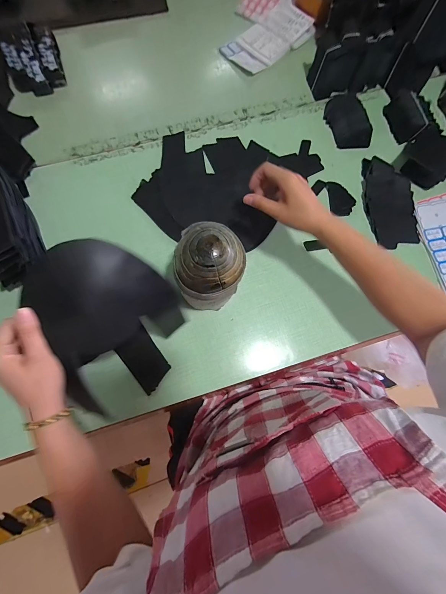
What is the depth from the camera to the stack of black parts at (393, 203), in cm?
56.9
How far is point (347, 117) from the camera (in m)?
0.600
